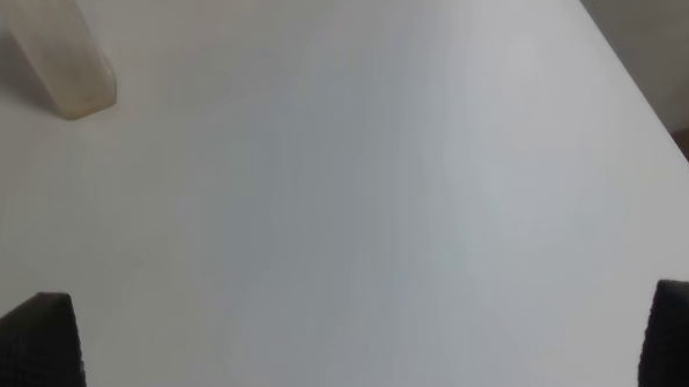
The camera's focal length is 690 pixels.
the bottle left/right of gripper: left
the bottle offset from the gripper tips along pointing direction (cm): 34
